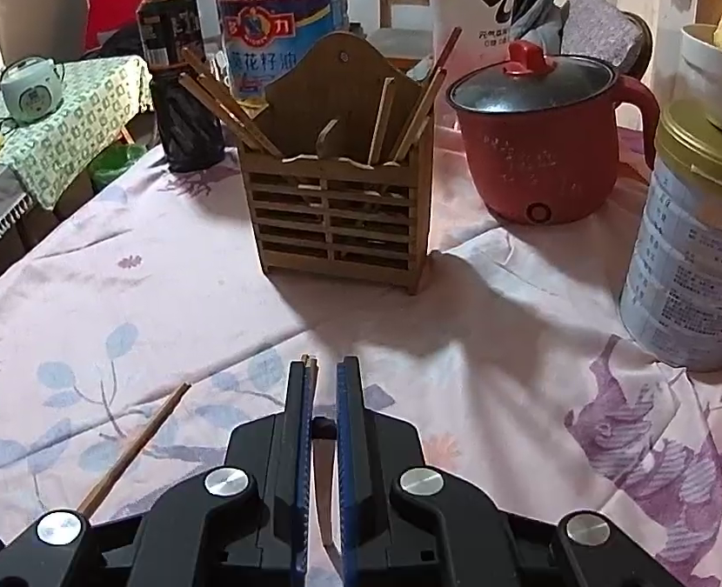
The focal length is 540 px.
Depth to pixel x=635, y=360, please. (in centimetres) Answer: 37.2
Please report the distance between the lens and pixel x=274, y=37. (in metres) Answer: 0.587
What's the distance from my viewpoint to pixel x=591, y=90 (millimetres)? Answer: 412
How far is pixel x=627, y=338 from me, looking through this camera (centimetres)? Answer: 39.6
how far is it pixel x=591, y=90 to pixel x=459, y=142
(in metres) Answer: 0.220
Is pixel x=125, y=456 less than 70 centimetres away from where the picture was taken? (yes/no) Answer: yes
